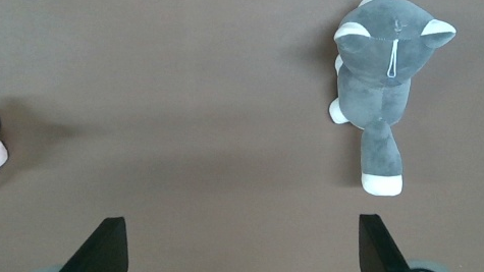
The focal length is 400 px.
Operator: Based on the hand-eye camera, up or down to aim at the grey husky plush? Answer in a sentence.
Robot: In the wrist camera image, pointing straight at the grey husky plush requires the gripper to move up.
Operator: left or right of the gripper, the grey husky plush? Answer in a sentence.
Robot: From the hand's current position, the grey husky plush is to the right.
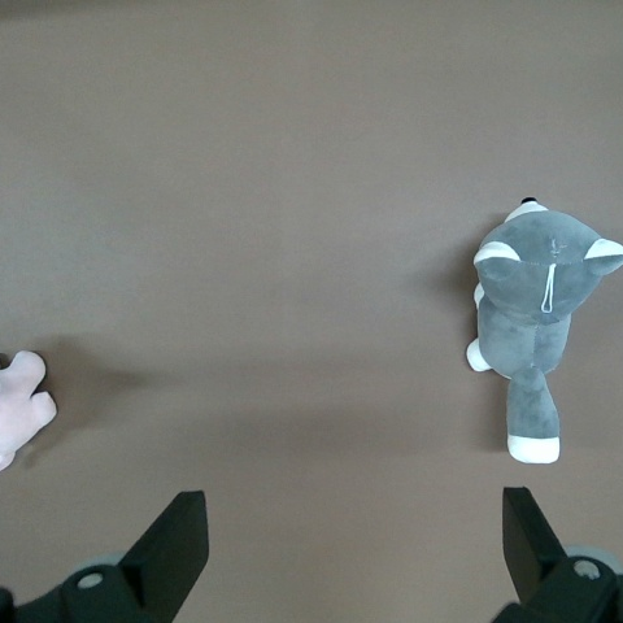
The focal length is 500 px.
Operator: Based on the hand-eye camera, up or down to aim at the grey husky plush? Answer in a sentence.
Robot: In the wrist camera image, pointing straight at the grey husky plush requires the gripper to move up.
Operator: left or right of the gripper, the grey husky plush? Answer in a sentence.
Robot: From the hand's current position, the grey husky plush is to the right.
